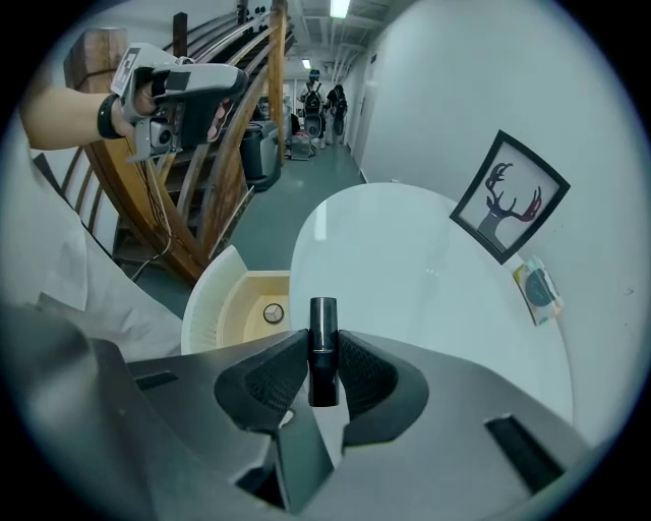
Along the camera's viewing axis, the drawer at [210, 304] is 0.224 metres out.
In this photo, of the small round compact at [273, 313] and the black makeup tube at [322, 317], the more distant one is the small round compact.
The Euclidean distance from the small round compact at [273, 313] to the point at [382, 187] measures 0.388 metres.
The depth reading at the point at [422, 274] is 0.179 metres.
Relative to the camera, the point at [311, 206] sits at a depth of 1.533 metres.
